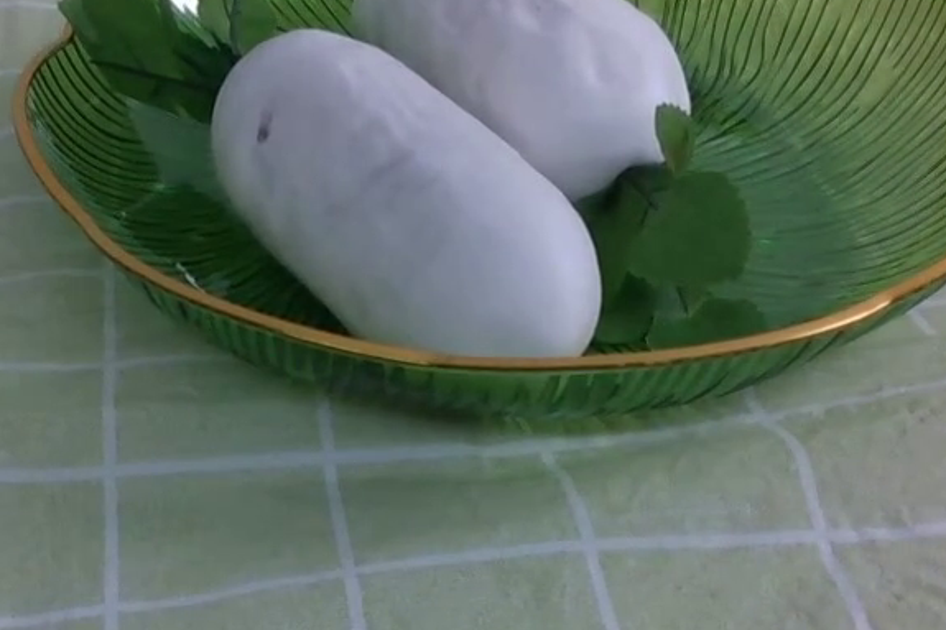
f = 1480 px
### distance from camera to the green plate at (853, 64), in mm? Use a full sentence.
Seen from the camera, the green plate at (853, 64) lies at a depth of 410 millimeters.

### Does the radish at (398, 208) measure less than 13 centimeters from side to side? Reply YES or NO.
YES.

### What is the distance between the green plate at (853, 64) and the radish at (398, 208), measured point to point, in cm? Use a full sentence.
Between the green plate at (853, 64) and the radish at (398, 208), the distance is 17.2 centimeters.

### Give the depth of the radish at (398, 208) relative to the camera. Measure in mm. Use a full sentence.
The camera sees the radish at (398, 208) at a depth of 317 millimeters.

